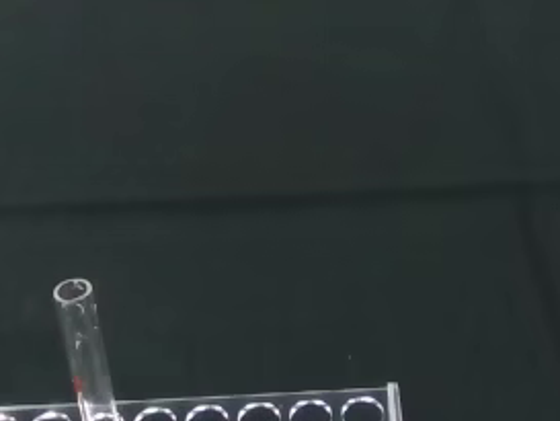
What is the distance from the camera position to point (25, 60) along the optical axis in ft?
3.145

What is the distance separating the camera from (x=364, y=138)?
863 mm

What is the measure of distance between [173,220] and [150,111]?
12.6 cm

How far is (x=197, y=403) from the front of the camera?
0.576m

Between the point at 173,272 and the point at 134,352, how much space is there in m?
0.071

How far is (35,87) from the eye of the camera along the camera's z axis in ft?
3.051

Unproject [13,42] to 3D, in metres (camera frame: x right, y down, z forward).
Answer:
(-0.205, -0.130, 0.981)

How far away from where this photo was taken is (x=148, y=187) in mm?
829

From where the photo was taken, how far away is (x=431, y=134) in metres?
0.864

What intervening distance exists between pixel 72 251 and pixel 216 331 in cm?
11.9

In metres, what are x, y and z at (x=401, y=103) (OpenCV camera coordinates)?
(0.087, -0.076, 0.895)

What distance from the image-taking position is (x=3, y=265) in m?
0.772

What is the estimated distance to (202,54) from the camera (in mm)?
957

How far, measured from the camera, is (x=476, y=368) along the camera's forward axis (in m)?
0.687

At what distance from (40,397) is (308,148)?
0.886 feet

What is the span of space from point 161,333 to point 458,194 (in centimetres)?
22.1

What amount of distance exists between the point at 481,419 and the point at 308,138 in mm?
277

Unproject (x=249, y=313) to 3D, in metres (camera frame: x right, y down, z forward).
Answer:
(-0.018, 0.060, 0.730)
